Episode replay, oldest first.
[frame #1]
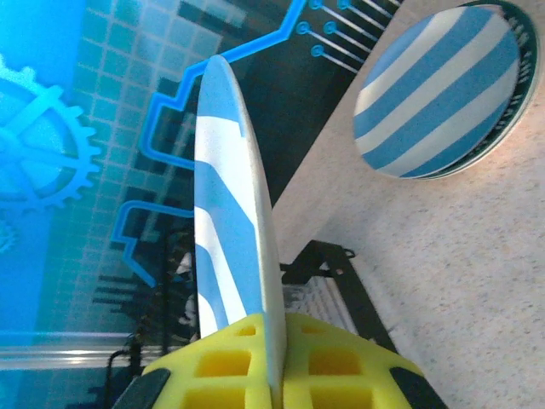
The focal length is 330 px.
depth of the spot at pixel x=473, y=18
35.5 centimeters
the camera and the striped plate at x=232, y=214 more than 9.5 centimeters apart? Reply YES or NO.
YES
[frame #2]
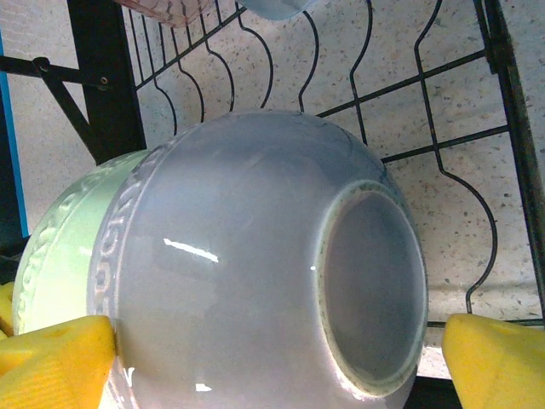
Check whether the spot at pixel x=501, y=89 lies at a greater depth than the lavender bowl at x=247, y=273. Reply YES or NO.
YES
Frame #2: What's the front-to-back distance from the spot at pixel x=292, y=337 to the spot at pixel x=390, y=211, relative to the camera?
2.1 centimeters
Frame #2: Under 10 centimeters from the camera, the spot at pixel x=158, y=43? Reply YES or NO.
NO
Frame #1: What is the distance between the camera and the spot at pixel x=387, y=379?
5.8 centimeters
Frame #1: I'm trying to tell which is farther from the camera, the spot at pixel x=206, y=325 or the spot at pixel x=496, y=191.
the spot at pixel x=496, y=191
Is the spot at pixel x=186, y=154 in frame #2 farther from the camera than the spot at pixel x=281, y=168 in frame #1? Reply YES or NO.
NO
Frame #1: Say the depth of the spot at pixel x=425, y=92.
39.4 centimeters
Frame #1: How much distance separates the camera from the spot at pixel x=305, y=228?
60.3 centimeters
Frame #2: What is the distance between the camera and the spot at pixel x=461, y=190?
18.2 centimeters
